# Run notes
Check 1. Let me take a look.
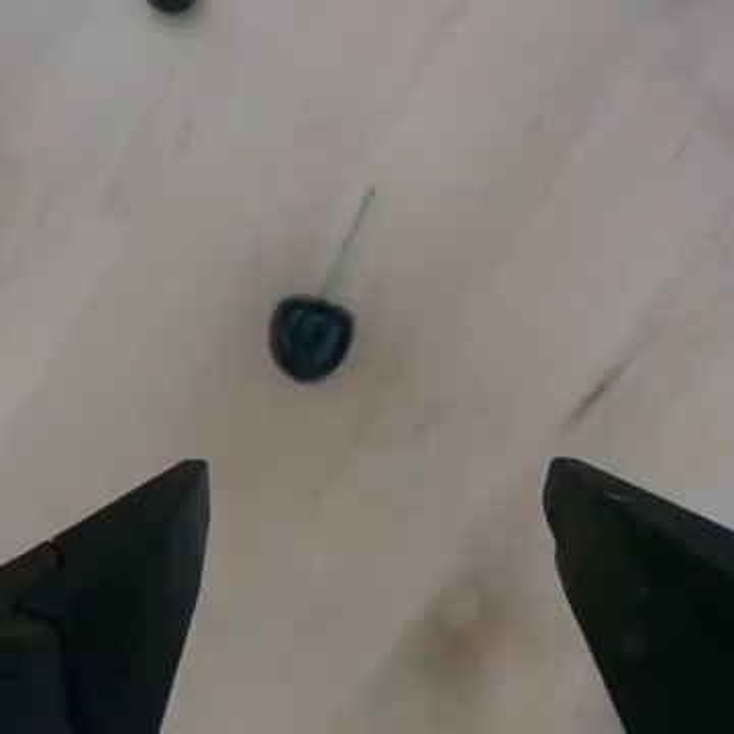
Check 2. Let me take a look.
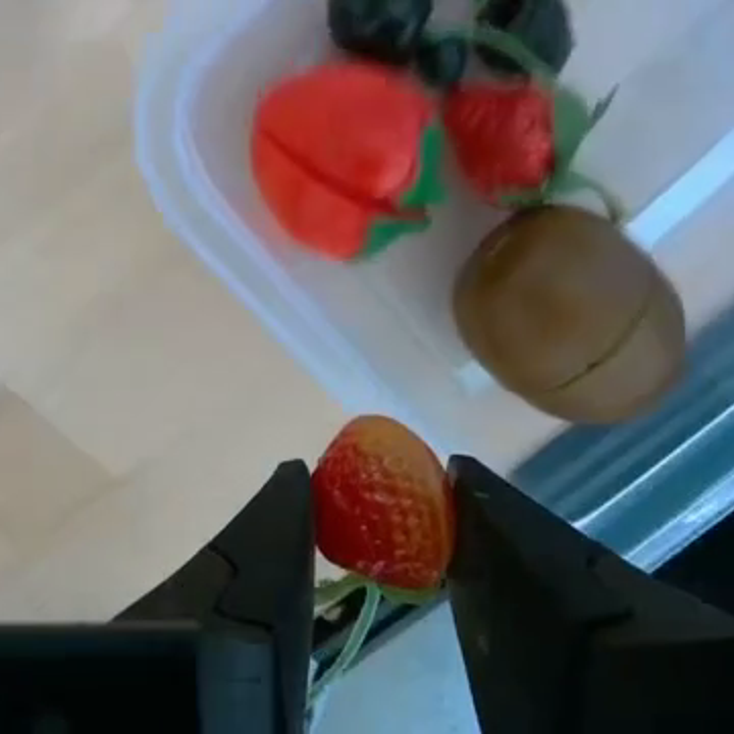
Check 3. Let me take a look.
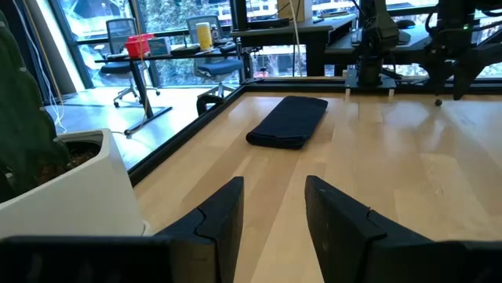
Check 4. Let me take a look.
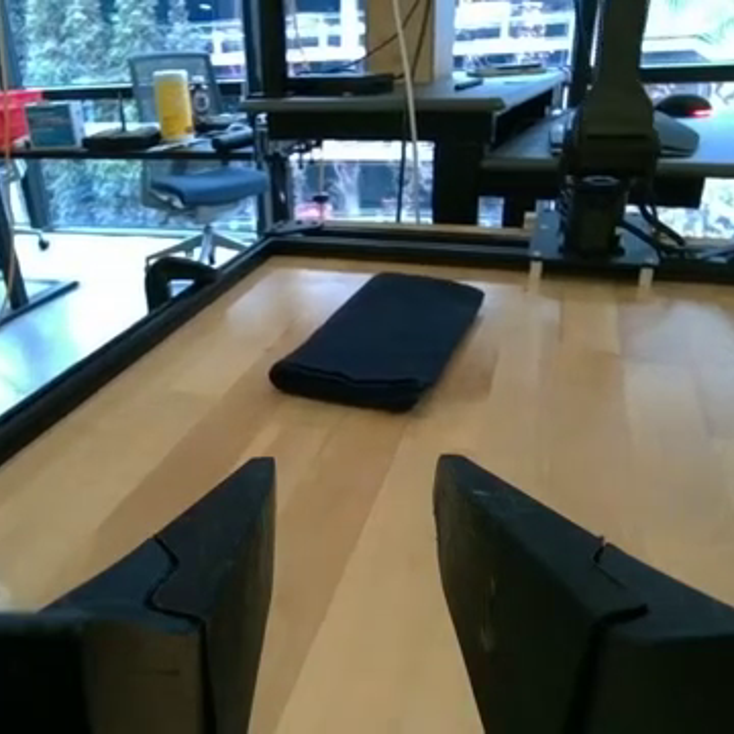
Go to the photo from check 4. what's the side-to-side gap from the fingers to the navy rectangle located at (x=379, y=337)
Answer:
5.3 centimetres right
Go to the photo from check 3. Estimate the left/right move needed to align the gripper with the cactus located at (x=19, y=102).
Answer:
18.0 centimetres left
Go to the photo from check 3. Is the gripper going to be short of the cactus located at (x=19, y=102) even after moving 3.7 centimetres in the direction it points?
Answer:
yes
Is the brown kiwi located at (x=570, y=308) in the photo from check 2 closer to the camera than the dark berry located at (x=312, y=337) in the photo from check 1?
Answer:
yes
